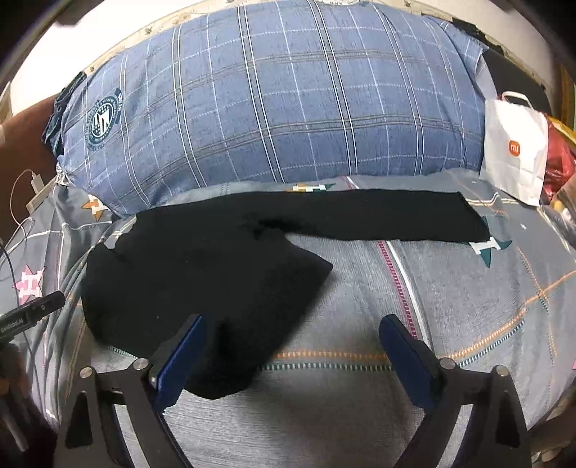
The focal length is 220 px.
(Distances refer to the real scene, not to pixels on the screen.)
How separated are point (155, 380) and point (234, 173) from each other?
0.417 metres

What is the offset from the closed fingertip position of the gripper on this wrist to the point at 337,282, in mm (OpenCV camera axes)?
(45, -10, 78)

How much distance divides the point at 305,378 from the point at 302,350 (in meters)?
0.024

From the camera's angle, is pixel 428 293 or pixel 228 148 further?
pixel 228 148

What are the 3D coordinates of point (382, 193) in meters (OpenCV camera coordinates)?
(0.129, -0.086, 0.282)

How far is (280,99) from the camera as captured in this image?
1.122 feet

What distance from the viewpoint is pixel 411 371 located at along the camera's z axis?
0.074 meters

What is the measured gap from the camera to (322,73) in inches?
12.44

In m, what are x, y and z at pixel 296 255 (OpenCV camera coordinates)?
(0.006, 0.000, 0.200)

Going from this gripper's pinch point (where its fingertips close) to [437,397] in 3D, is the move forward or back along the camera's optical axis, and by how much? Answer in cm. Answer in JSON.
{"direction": "back", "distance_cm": 7.6}

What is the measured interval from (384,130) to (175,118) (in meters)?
0.421

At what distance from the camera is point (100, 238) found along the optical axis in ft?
1.220

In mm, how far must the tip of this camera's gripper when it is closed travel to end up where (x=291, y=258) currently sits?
75

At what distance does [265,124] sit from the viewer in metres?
0.363

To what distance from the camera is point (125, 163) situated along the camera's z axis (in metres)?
0.374

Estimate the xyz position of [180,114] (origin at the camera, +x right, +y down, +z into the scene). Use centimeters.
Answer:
(-22.0, -28.4, 34.3)

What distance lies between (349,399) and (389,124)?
1.476 feet

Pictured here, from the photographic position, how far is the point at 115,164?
1.218 ft

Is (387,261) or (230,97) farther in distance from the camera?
(230,97)

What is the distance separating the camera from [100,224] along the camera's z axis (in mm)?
396

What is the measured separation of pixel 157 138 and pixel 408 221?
0.484 metres

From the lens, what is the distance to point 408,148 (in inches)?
14.72

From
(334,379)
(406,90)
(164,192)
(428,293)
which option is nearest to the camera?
(334,379)

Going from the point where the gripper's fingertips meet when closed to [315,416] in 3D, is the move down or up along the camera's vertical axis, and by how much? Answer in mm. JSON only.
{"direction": "down", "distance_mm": 81}

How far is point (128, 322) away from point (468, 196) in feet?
1.720

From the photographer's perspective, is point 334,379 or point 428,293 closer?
point 334,379

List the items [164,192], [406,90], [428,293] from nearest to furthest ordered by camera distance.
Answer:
1. [428,293]
2. [406,90]
3. [164,192]
